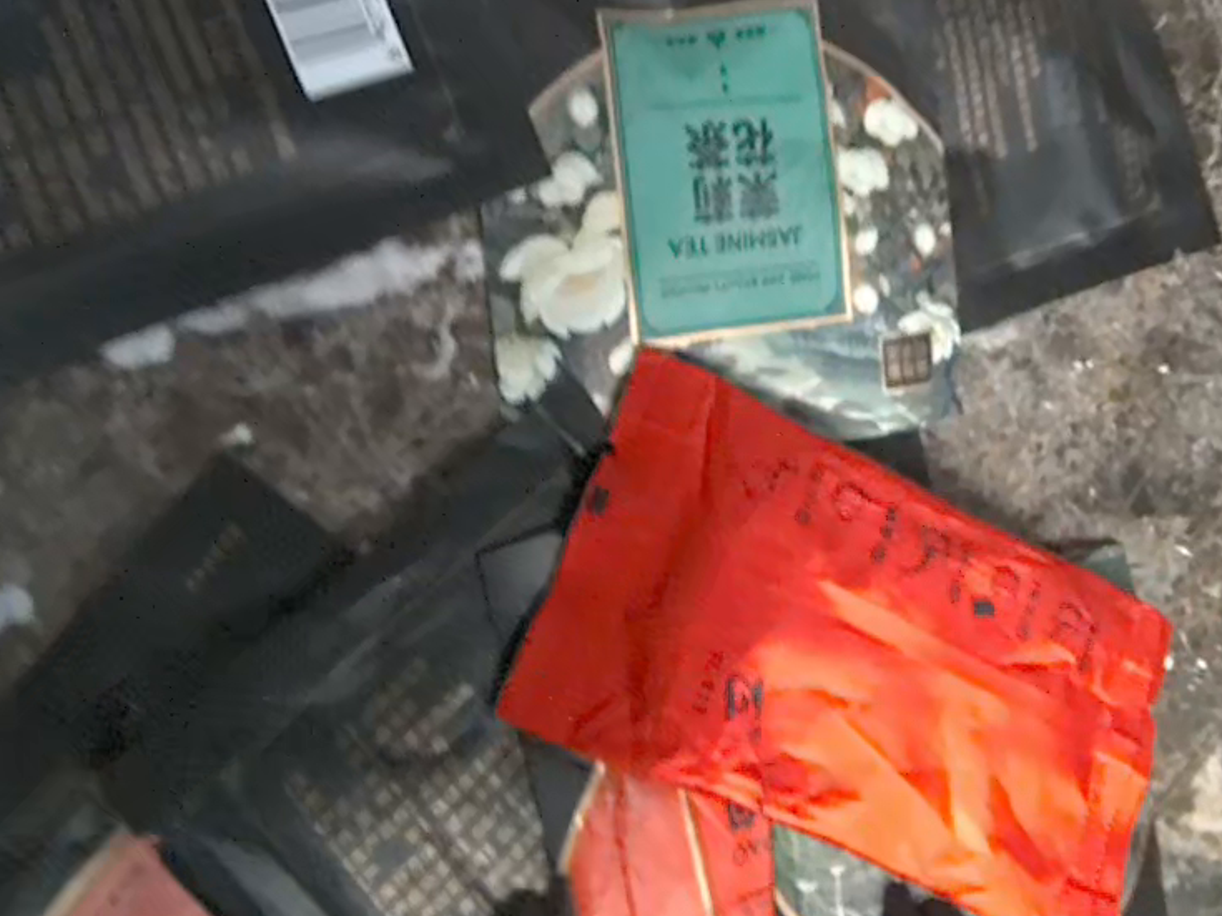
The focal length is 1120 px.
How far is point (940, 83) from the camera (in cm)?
19.7
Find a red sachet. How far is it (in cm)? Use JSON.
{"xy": [793, 644], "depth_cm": 16.0}
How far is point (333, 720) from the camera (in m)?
0.148
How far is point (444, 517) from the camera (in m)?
0.162
